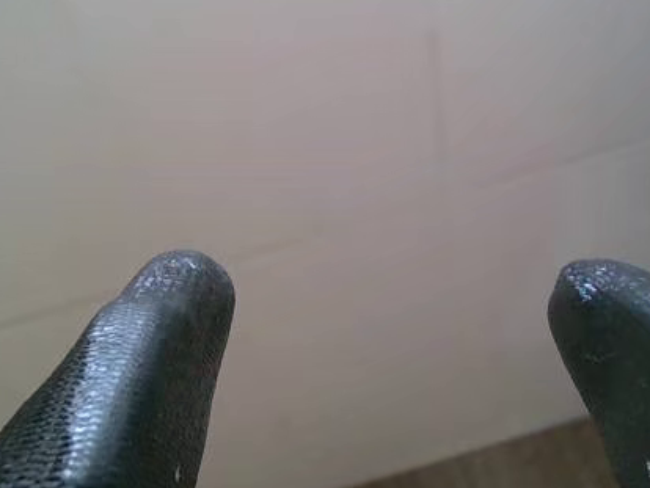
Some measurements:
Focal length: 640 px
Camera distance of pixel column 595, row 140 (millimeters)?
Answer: ~494 mm.
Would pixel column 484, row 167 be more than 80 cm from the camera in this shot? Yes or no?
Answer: No.
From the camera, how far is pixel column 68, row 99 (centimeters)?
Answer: ~38.6 cm.
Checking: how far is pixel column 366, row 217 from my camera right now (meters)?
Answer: ~0.507 m.
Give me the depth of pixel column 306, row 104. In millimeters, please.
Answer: ~420 mm.
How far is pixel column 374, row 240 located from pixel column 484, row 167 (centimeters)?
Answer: ~10.8 cm.
